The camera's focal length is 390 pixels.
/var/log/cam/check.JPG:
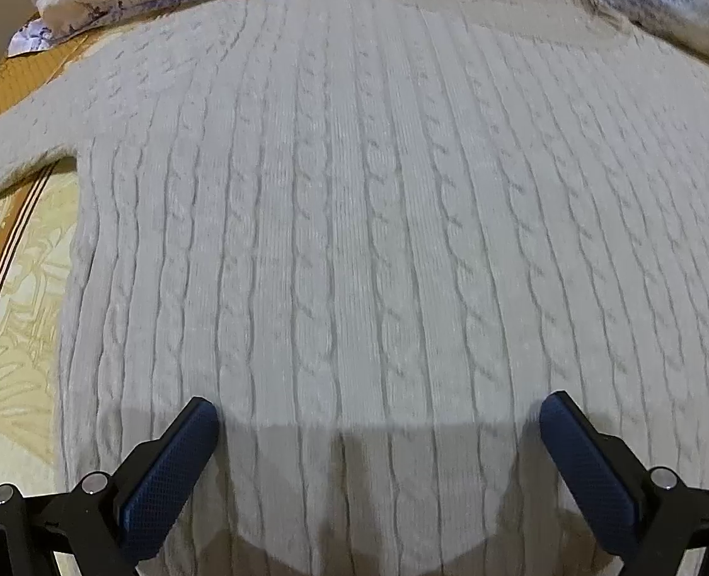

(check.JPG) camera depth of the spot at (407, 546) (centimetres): 9.1
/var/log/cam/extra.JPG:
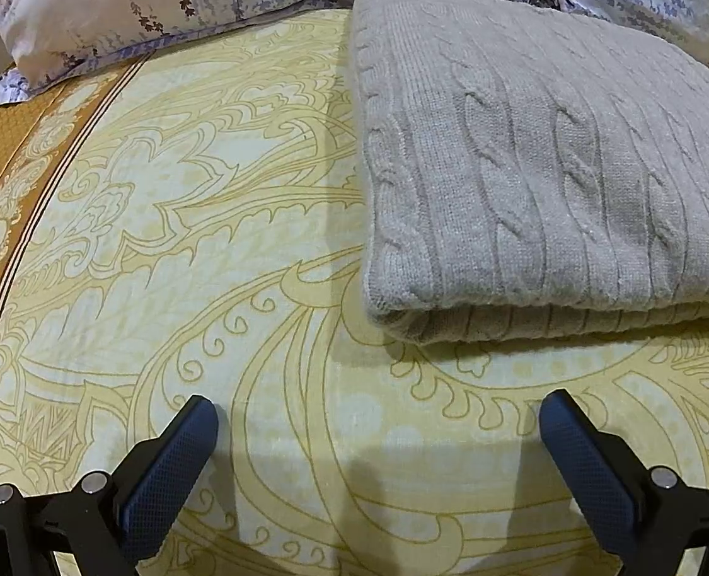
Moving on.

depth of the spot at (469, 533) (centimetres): 8.9
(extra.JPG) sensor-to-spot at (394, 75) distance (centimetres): 10.9
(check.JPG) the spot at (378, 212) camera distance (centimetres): 13.5
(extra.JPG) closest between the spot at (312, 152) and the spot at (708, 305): spot at (708, 305)
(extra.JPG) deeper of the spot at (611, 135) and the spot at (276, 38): spot at (276, 38)
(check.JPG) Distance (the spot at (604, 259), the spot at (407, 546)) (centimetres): 12.1
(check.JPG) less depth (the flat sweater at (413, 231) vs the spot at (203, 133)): flat sweater at (413, 231)
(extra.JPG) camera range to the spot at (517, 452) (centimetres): 9.8
